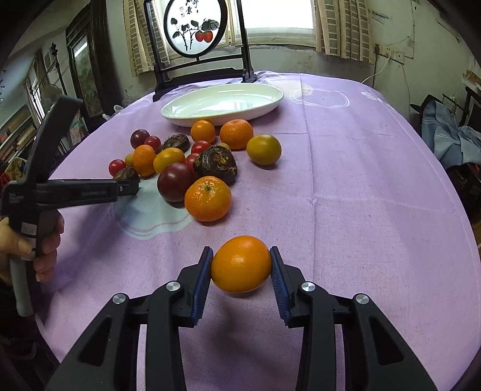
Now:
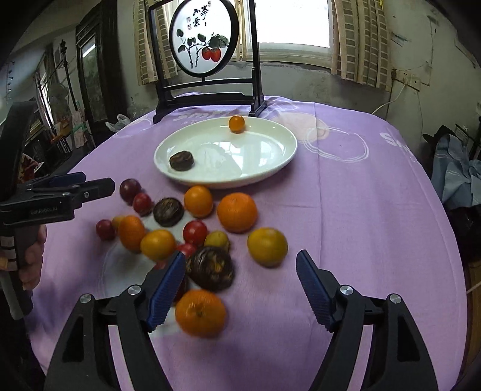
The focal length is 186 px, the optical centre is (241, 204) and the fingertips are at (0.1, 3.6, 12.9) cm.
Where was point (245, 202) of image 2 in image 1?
[242, 123]
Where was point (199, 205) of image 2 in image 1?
[204, 134]
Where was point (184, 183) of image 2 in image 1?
[190, 122]
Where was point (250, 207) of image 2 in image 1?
[247, 126]
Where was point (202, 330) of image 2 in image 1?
[210, 209]
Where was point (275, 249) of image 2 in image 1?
[271, 148]
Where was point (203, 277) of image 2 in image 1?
[210, 167]
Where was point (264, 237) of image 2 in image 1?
[261, 139]
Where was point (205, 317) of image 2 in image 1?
[212, 191]
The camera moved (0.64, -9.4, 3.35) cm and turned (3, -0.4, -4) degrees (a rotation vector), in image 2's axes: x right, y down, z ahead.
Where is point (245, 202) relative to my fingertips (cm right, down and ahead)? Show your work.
Match in image 1: (242, 123)
Lens distortion: too large to triangulate
Depth by eye ≈ 20.3 cm
Right of the camera = (x - centre x) · depth / focal length = (245 - 241) · 20.3 / 186 = 0.4 cm
Down from the camera = (y - centre y) · depth / focal length = (202 - 204) · 20.3 / 186 = -0.2 cm
From the fingertips = (right, down, depth) - fingertips = (0.4, -0.2, 20.3) - (0.1, 3.6, 12.9) = (0.3, -3.8, 7.4) cm
Would closing now pinch that exact spot? no
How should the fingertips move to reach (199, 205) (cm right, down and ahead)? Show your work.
Match in image 1: (204, 134)
Lens distortion: too large to triangulate
Depth by eye ≈ 22.1 cm
Right of the camera = (x - centre x) · depth / focal length = (199 - 241) · 22.1 / 186 = -5.0 cm
Down from the camera = (y - centre y) · depth / focal length = (205 - 204) · 22.1 / 186 = 0.1 cm
From the fingertips = (right, down, depth) - fingertips = (-5.0, 0.1, 22.1) - (0.1, 3.6, 12.9) = (-5.1, -3.5, 9.2) cm
Would closing now pinch that exact spot? no
